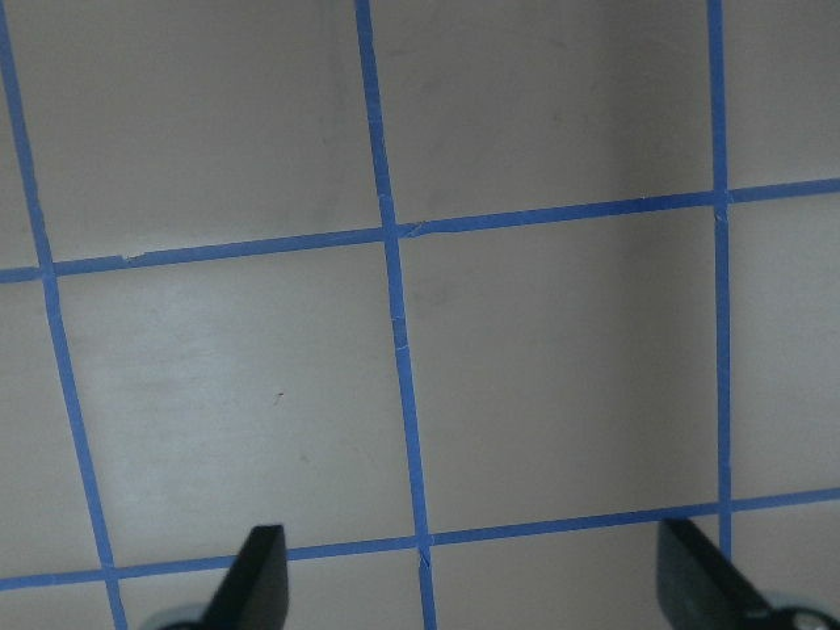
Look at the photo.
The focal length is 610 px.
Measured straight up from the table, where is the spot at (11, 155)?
~0 mm
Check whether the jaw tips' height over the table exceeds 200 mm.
yes
